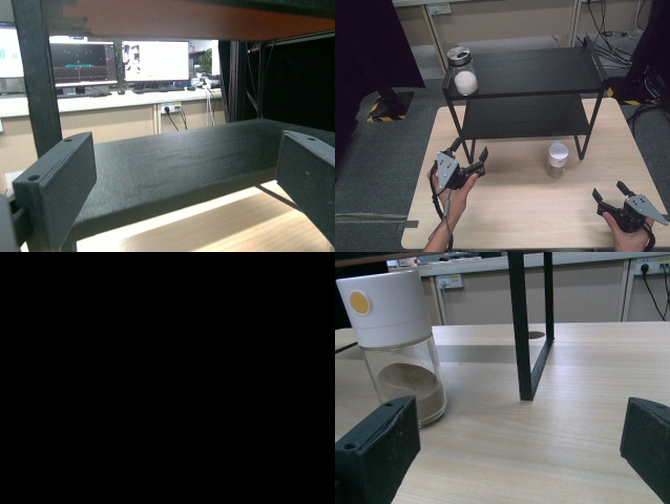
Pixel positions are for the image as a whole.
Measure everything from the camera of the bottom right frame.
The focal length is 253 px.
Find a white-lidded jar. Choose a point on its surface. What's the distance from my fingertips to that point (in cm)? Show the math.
Where the fingertips would meet: pixel (515, 406), depth ≈ 11.2 cm
White-lidded jar: pixel (394, 344), depth ≈ 23.8 cm
Ahead = object depth - fingertip depth = 23.8 - 11.2 = 12.6 cm
Right of the fingertips ≈ -10.4 cm
Down from the fingertips ≈ -5.1 cm
Straight-line distance = √(ahead² + right² + down²) = √(12.6² + (-10.4)² + (-5.1)²) = 17.1 cm
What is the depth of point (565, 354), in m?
0.446
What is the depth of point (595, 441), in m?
0.239
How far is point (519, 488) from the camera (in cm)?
20.0
